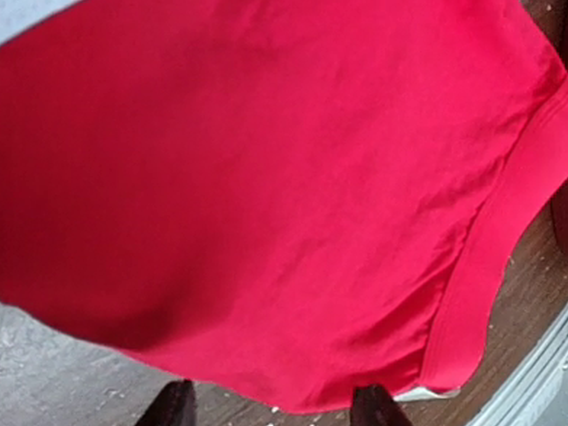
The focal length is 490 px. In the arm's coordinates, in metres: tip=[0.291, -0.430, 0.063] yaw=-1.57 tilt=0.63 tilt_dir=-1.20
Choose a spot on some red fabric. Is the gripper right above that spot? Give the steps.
Red fabric: pixel (262, 169)
Spot straight below the gripper: (176, 301)
Gap right in the image ≈ 0.020 m
Gap up in the image ≈ 0.040 m
Image right, in the arm's axes = (cos(yaw), sin(yaw)) = (cos(-1.57), sin(-1.57)) = (0.001, -1.000)
Image up, in the arm's axes = (-sin(yaw), cos(yaw)) = (1.000, 0.001)
Move = gap right · image right + gap up · image up = 0.020 · (0.001, -1.000) + 0.040 · (1.000, 0.001) = (0.040, -0.020) m
Target = tip + move = (0.291, -0.430) + (0.040, -0.020) = (0.331, -0.450) m
Distance to move = √(0.040² + (-0.020)²) = 0.045 m
Lined up (within 0.02 m)? 0.045 ≥ 0.02, so no
